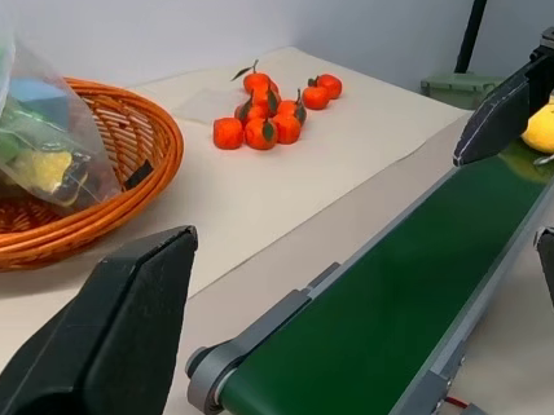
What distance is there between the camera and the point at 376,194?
570 millimetres

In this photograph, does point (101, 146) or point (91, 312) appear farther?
point (101, 146)

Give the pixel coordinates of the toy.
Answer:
(552, 127)

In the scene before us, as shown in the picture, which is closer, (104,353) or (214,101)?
(104,353)

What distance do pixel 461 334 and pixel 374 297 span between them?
0.189 ft

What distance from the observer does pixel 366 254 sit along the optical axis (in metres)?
0.361

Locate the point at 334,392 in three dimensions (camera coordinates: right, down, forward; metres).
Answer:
(0.030, 0.097, 0.265)

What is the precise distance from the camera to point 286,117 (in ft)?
2.137

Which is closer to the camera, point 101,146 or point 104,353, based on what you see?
point 104,353

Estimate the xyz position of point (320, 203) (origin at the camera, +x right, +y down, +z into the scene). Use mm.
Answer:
(46, -4, 542)

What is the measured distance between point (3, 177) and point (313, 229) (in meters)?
0.268

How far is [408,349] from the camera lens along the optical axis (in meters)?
0.290

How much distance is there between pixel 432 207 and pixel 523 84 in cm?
22.4

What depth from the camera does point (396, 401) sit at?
0.855 ft

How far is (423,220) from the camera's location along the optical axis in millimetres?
406

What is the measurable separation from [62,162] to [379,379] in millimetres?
285

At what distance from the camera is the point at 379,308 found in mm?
317

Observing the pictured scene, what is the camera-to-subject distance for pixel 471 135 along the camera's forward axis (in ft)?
0.670
